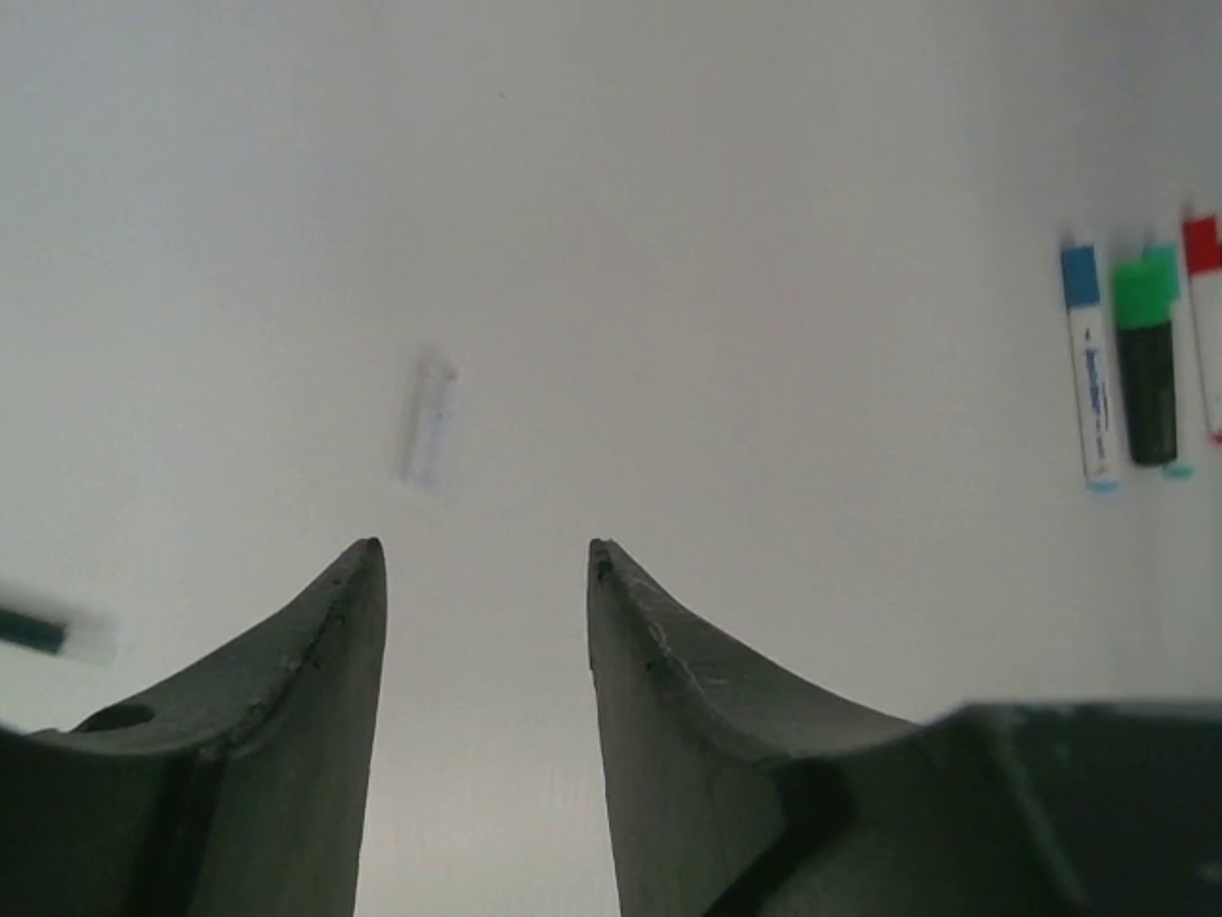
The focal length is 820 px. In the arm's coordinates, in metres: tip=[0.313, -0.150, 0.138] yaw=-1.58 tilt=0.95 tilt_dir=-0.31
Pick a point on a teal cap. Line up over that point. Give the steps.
Teal cap: at (1146, 277)
Where the gripper would land: (341, 518)
Error right in the image ≈ 0.396 m
Error up in the image ≈ 0.108 m
Image right, in the arm's axes = (cos(yaw), sin(yaw)) = (cos(-1.58), sin(-1.58)) = (-0.009, -1.000)
Image up, in the arm's axes = (-sin(yaw), cos(yaw)) = (1.000, -0.009)
Move = error right * image right + error up * image up = 0.396 * (-0.009, -1.000) + 0.108 * (1.000, -0.009) = (0.104, -0.397) m
Goal = tip + move = (0.313, -0.150) + (0.104, -0.397) = (0.417, -0.547) m
Length of the move = sqrt(0.104^2 + (-0.397)^2) = 0.410 m
Lined up before the move (within 0.02 m)? 0.410 >= 0.02, so no
